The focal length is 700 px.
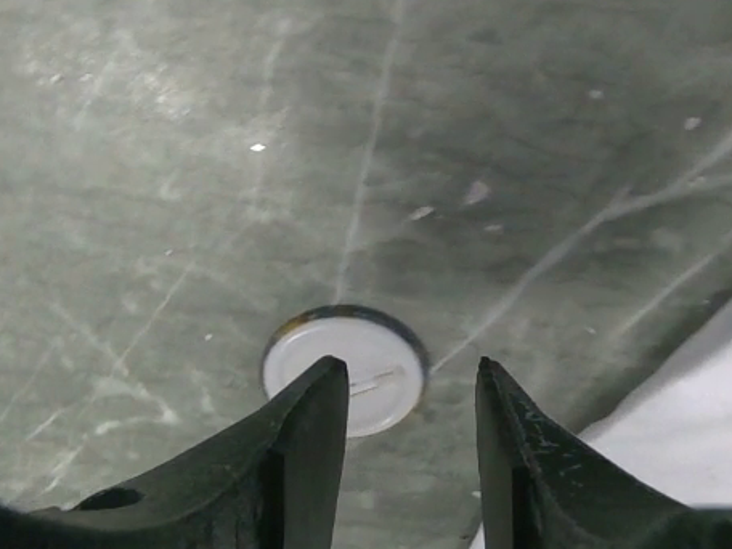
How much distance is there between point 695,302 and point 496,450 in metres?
0.090

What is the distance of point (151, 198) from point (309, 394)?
0.224 feet

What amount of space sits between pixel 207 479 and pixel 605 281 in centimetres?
11.6

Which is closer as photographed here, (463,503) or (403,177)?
(403,177)

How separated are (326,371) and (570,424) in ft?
0.303

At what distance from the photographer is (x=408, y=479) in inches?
8.16

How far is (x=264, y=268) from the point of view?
169 millimetres

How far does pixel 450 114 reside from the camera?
5.75 inches

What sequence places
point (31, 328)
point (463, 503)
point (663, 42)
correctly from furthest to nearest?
1. point (463, 503)
2. point (31, 328)
3. point (663, 42)

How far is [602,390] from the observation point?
0.608 feet

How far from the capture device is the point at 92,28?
141mm

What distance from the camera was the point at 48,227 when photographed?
166 millimetres

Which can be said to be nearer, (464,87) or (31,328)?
(464,87)

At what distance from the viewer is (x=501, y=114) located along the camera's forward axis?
0.145m

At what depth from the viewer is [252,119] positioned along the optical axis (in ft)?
0.489

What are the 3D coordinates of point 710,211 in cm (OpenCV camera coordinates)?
(8.0, -1.5, 15.4)

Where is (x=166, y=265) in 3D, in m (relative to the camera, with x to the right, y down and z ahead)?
(-0.047, -0.002, 0.170)

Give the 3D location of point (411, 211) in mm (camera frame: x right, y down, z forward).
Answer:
(11, -14, 159)

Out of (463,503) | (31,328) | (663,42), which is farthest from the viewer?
(463,503)

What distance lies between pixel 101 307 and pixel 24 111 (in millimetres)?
50

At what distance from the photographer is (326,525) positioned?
0.129 m

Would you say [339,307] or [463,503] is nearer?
[339,307]

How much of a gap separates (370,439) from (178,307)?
65mm
